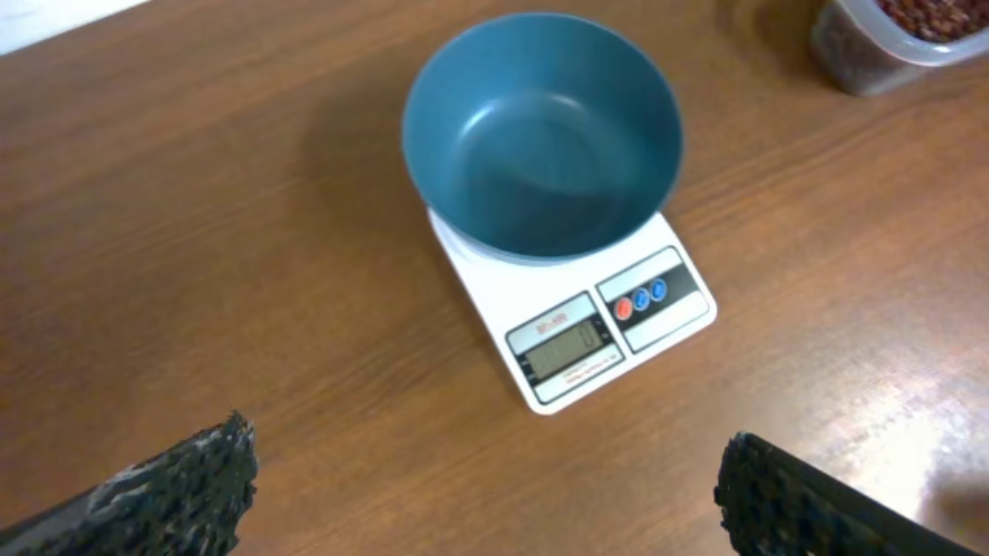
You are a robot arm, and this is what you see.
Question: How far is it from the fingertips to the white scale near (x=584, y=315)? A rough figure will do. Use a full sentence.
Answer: From the fingertips, the distance to the white scale near (x=584, y=315) comes to 26cm.

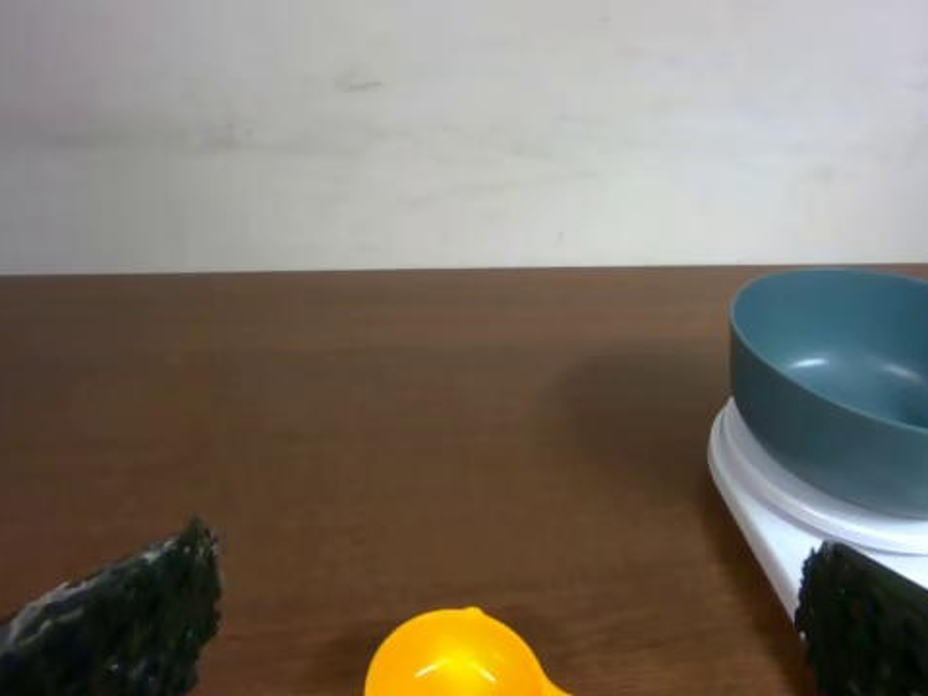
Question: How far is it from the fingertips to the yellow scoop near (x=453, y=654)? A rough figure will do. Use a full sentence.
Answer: From the fingertips, the distance to the yellow scoop near (x=453, y=654) comes to 17cm.

